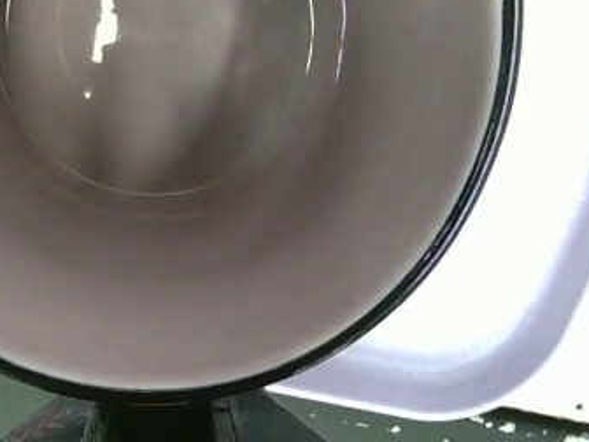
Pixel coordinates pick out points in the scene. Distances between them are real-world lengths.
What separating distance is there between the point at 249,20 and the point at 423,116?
5.5 centimetres

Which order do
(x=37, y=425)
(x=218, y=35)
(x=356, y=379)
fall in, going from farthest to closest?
(x=356, y=379)
(x=218, y=35)
(x=37, y=425)

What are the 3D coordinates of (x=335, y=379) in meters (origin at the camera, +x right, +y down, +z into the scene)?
(0.011, 0.044, 0.191)

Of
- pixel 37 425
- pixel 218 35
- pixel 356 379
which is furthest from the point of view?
pixel 356 379

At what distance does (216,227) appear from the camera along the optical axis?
0.130 meters

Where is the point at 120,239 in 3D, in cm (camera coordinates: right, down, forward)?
(-3.3, 0.3, 12.8)

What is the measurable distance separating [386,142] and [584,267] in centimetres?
10.4

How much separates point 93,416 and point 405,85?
0.069 meters

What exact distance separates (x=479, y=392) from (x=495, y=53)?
0.414ft

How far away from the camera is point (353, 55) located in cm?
12.7

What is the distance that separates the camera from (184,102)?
0.147m

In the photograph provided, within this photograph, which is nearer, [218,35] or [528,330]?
[218,35]

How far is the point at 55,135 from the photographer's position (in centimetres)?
14.5

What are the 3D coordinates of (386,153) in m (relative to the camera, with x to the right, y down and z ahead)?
(0.014, -0.010, 0.111)

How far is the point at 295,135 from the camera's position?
0.140 meters

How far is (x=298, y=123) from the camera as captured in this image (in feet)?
0.460

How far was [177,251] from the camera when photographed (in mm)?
125

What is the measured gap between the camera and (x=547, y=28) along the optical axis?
178 millimetres

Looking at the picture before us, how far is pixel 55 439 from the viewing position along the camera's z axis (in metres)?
0.087

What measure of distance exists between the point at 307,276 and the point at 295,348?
0.045ft

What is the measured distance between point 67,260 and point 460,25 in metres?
0.073

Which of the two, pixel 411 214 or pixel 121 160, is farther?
pixel 121 160

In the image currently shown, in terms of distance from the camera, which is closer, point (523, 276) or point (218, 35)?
point (218, 35)
